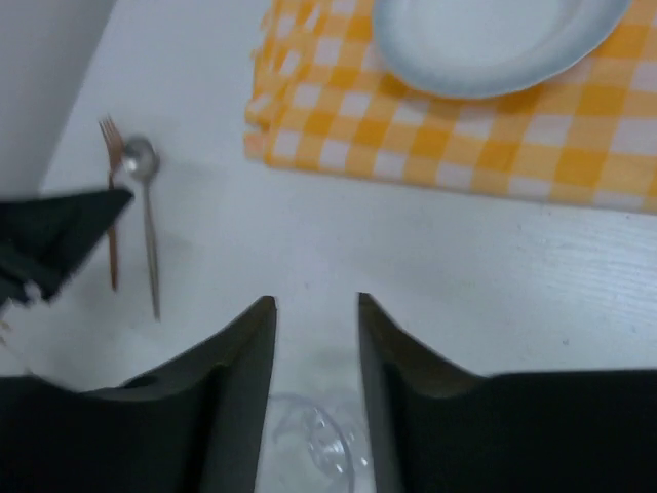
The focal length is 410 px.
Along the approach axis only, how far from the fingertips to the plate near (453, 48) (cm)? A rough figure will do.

I'd say 24 cm.

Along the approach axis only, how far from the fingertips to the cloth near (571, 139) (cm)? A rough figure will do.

I'd say 14 cm.

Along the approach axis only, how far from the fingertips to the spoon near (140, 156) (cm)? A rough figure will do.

I'd say 29 cm.

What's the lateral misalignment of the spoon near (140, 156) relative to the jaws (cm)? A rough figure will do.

It's 21 cm left.

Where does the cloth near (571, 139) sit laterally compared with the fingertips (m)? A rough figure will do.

Best guess: 0.16 m right.

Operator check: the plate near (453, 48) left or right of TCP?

Right!

